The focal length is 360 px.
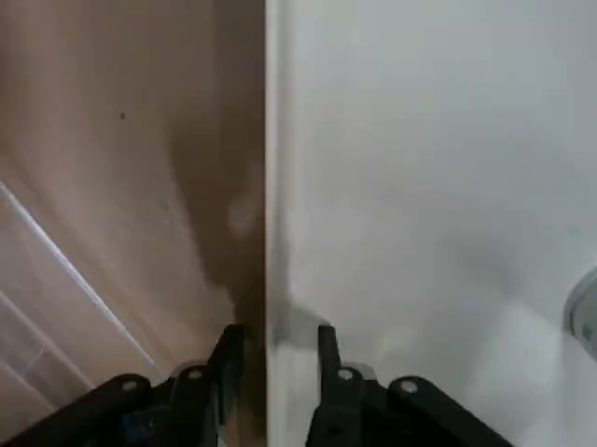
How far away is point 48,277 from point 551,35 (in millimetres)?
200

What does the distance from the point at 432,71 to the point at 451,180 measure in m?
0.034

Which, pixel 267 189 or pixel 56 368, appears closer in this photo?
pixel 267 189

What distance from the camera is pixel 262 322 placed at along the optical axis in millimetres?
155

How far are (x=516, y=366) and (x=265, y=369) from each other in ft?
0.347

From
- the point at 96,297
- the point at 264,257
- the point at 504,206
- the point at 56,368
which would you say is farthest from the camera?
the point at 56,368

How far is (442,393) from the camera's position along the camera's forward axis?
0.099 metres

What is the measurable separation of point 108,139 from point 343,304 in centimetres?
10.4

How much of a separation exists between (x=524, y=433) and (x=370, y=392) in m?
0.106

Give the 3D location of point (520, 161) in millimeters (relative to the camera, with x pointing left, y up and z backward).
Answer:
(-68, 21, -111)

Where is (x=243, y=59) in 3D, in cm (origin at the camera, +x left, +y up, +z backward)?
(1.7, 5.3, -11.2)

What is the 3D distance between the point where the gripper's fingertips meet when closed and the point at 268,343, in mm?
11

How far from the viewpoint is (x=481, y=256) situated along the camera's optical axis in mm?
125

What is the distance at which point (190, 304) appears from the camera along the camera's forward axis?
0.160 meters

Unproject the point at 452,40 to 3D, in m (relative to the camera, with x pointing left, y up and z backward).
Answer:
(-0.042, 0.051, -0.098)

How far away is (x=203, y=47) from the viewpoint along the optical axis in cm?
11.1

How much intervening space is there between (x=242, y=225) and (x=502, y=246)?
93mm

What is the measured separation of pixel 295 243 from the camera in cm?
12.9

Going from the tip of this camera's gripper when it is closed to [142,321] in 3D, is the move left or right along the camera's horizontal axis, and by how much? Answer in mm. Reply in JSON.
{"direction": "left", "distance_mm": 64}

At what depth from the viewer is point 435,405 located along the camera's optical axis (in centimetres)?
9.3

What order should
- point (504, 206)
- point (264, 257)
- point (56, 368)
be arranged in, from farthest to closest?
point (56, 368), point (264, 257), point (504, 206)

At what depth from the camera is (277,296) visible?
0.139m

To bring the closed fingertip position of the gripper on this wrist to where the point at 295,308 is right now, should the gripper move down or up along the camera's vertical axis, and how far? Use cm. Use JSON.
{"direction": "up", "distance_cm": 1.9}

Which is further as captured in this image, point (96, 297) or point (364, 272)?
point (96, 297)

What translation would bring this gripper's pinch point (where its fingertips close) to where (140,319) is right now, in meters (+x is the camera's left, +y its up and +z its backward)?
(0.065, 0.009, -0.010)

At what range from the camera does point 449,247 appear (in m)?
0.125

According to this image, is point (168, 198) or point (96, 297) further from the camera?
point (96, 297)
